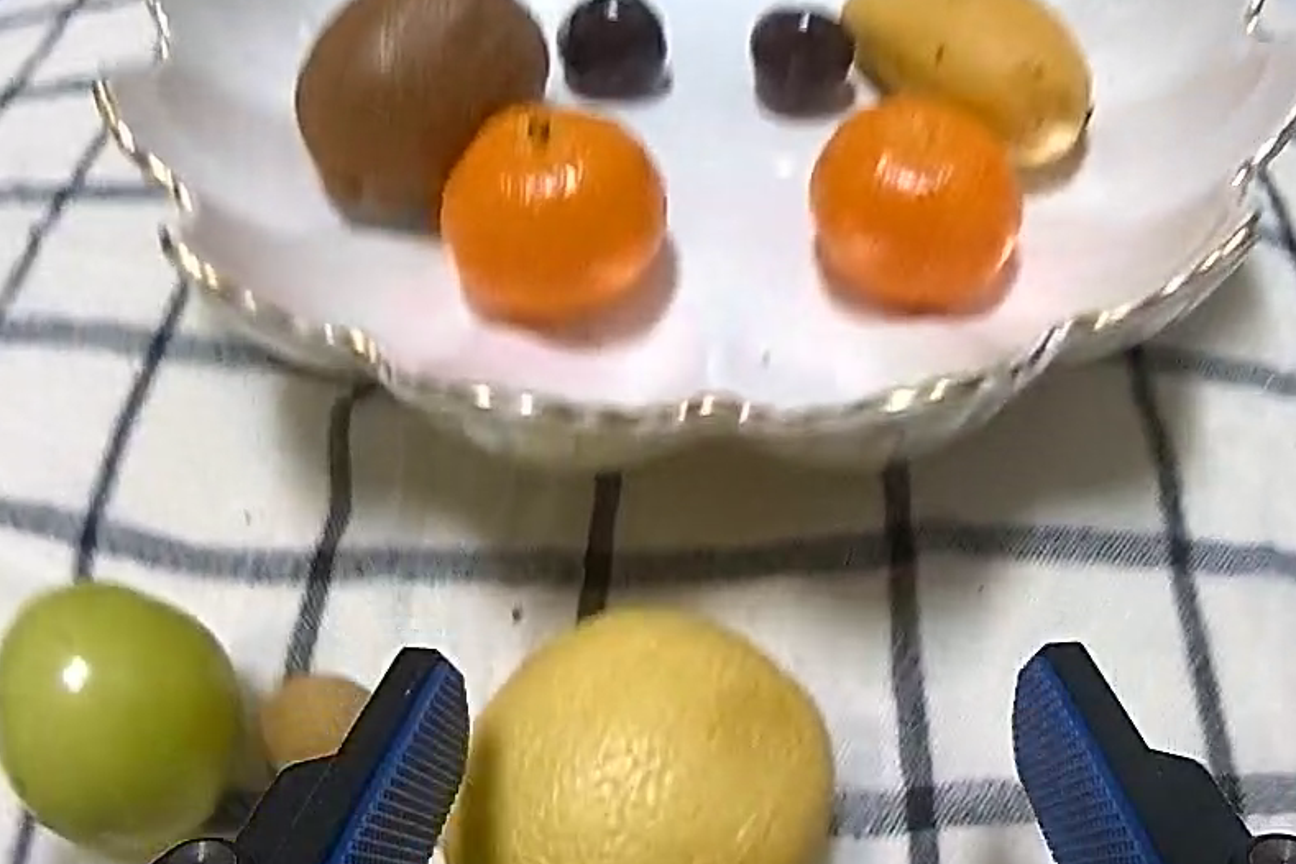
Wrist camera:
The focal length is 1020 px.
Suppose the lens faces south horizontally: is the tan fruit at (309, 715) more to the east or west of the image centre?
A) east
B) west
A
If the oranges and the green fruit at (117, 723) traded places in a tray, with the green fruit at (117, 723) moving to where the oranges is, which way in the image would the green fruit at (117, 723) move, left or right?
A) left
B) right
B
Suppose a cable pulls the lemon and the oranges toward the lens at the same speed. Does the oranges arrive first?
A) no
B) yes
A
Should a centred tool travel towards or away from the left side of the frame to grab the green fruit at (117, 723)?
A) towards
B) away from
A
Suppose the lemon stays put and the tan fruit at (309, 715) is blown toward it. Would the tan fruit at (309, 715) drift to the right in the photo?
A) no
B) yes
B
